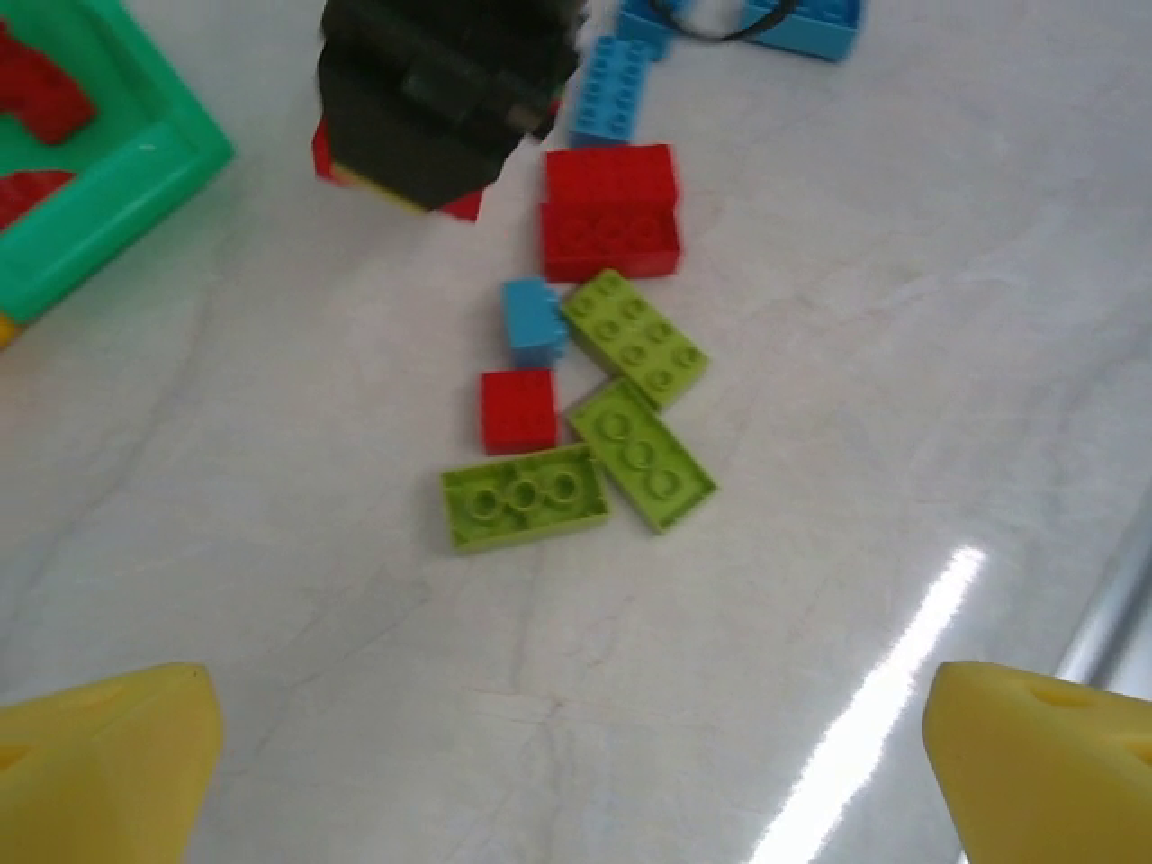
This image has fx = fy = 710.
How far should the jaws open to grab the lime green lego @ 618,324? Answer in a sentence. Side to side, the width of the lime green lego @ 618,324 is about 3.4 cm.
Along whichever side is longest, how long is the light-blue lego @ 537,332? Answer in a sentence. Based on the photo, the length of the light-blue lego @ 537,332 is estimated at 3.7 cm.
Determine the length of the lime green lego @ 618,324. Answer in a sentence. Along its longest axis, the lime green lego @ 618,324 measures 6.5 cm.
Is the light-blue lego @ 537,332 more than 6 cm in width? no
